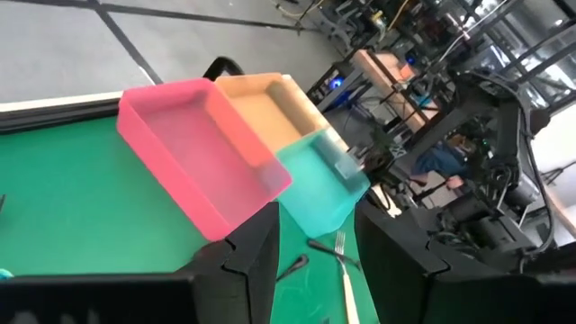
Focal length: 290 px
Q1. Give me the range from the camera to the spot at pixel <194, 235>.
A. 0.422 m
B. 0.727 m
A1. A

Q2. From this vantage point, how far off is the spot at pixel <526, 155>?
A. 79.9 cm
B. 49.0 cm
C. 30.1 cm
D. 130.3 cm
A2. B

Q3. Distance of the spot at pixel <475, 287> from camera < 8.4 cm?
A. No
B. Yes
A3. B

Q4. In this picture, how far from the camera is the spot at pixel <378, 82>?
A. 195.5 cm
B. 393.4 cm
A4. A

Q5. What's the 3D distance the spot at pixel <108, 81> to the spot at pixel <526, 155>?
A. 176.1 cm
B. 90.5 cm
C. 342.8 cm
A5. A

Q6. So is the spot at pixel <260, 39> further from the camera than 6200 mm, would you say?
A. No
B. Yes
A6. A

